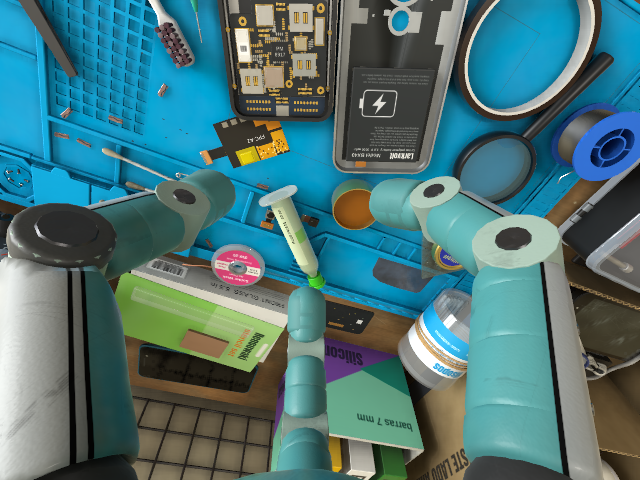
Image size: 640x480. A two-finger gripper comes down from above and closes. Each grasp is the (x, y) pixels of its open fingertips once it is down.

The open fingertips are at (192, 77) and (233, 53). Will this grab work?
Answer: No

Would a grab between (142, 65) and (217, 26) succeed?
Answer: Yes

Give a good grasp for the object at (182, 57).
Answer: [[157, 56], [198, 31]]

